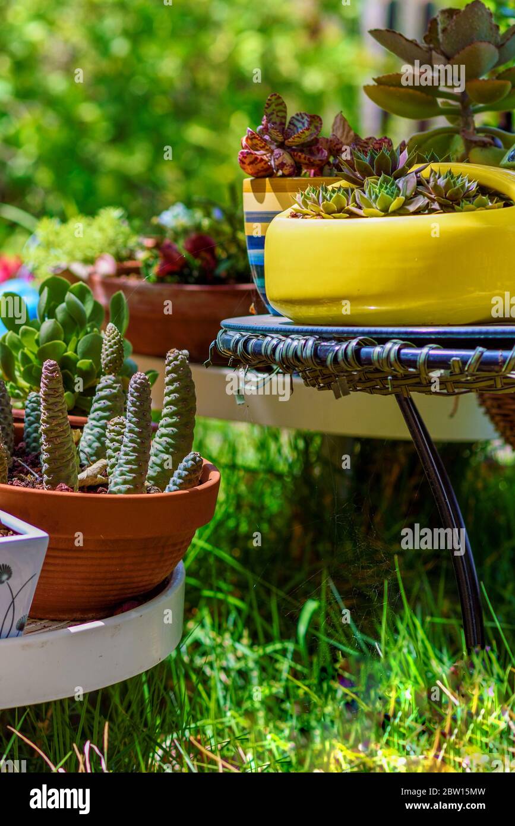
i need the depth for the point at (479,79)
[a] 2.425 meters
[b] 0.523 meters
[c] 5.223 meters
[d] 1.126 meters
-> d
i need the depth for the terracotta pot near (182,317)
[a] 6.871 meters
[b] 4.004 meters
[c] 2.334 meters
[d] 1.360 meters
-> d
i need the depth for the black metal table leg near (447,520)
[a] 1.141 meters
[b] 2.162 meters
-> a
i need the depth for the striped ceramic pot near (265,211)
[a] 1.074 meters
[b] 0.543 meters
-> a
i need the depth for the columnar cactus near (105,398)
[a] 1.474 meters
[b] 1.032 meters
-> b
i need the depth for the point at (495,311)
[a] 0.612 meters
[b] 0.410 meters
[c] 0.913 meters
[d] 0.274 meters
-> c
